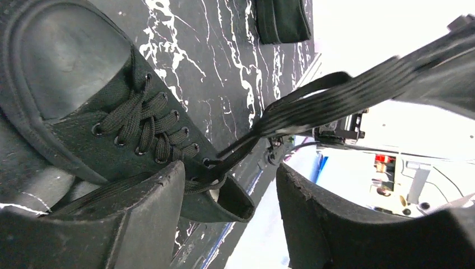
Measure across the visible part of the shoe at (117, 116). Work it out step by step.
True size ≈ 8.6 cm
Edge pixels: (58, 167), (161, 80)
Size in the image = √((161 - 58)² + (167 - 80)²) = 135 px
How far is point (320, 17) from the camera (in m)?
0.658
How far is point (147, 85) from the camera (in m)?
0.154
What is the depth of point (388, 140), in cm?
72.8
